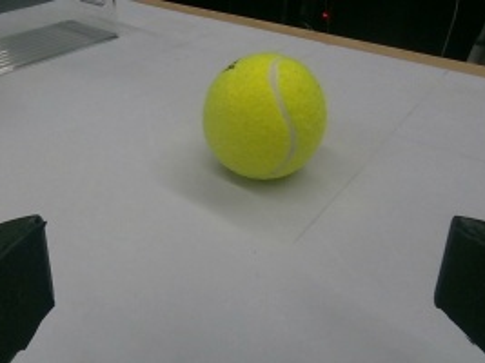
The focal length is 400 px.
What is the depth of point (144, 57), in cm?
38.2
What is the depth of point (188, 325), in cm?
15.4
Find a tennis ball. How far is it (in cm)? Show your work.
Location: (266, 102)
Edges: (265, 53), (265, 178)
Span in pixels = 178 − 53 = 125 px
Physical span ≈ 6.2 cm
Depth = focal length × physical span / span in pixels = 400 × 6.2 / 125 = 19.8 cm
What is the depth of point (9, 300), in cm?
7.2
